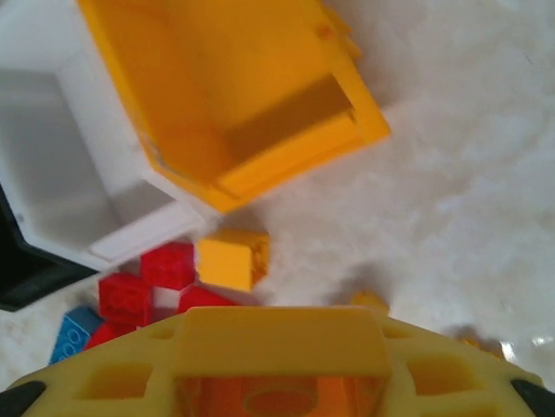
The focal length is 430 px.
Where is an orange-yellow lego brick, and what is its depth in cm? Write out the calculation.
Position in the image: (231, 256)
Edges: (197, 255), (267, 264)
Size in the image = sqrt((267 - 197)^2 + (264 - 255)^2) = 71 px
Physical size ≈ 5.0 cm
Distance = focal length * physical size / size in the image = 430 * 5.0 / 71 = 30.3 cm
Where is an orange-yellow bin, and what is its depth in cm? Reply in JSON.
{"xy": [229, 59], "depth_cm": 29.4}
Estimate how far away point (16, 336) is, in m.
0.430
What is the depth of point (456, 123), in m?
0.249
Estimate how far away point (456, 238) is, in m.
0.258
